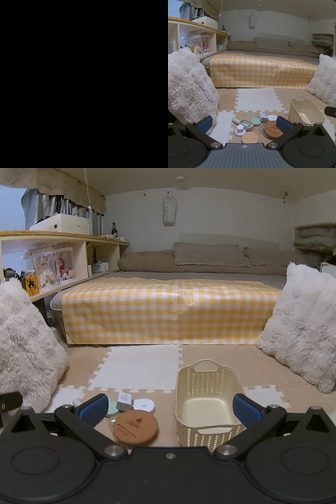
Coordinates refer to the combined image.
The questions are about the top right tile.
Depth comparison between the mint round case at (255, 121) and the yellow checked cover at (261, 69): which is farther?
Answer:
the yellow checked cover
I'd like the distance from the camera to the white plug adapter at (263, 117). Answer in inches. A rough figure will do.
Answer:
17 in
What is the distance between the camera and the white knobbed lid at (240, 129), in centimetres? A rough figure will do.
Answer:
35 cm
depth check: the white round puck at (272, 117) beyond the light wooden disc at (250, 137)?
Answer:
yes
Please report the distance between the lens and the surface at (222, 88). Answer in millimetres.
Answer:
762 mm
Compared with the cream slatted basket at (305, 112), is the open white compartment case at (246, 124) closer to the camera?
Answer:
yes
